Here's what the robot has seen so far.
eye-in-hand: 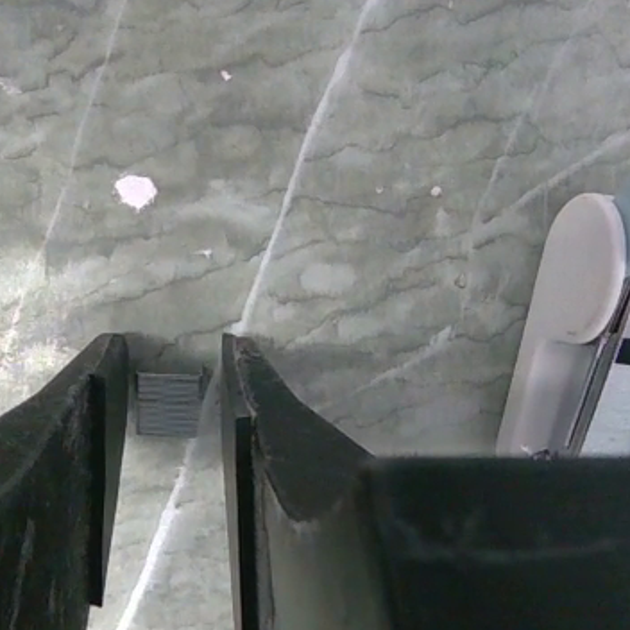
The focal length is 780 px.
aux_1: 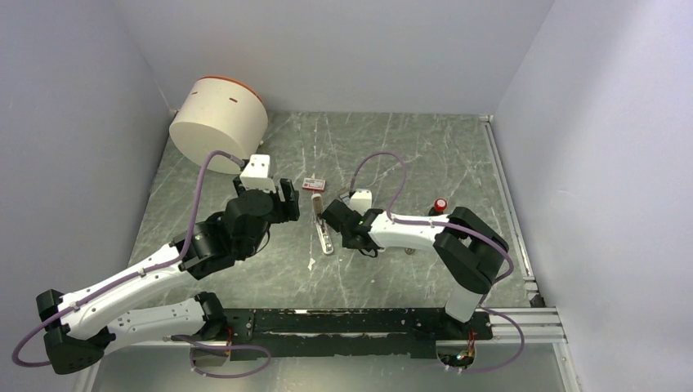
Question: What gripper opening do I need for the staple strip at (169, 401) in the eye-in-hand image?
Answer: 0.013m.

